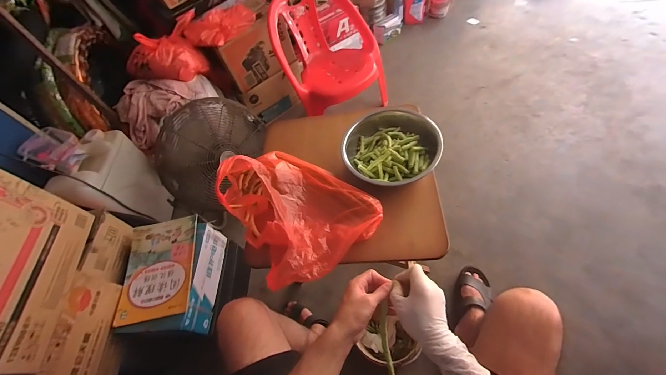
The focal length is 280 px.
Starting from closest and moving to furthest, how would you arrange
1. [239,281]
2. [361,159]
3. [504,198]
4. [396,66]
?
1. [361,159]
2. [239,281]
3. [504,198]
4. [396,66]

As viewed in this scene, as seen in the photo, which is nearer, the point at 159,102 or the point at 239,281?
the point at 239,281

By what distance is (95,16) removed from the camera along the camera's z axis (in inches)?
49.16

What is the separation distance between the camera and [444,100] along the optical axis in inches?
60.67

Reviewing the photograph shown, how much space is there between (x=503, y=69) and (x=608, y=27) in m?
0.72

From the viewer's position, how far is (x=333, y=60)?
143.4 cm

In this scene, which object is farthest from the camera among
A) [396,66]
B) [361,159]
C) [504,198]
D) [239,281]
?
[396,66]

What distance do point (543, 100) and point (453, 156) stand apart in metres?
0.55

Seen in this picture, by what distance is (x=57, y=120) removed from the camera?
1165 mm

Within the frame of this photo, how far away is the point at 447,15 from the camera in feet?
6.55

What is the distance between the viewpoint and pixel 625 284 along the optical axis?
913mm

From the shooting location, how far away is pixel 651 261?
3.159 ft

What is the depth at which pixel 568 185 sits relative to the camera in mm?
1150

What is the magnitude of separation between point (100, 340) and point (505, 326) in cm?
97.2

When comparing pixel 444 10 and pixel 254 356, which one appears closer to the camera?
pixel 254 356

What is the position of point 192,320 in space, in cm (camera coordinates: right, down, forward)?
(-39.9, 37.8, 80.1)

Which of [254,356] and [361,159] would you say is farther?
[361,159]

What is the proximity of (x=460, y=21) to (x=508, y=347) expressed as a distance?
210.6 cm

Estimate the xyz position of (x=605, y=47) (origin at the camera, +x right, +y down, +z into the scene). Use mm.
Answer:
(1517, -779, 1573)

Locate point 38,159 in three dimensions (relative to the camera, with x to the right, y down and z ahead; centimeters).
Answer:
(-104.8, -9.8, 100.5)

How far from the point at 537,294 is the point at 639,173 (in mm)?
955

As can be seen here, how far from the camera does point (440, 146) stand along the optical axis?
0.66 m

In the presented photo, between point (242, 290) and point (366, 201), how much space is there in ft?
2.27
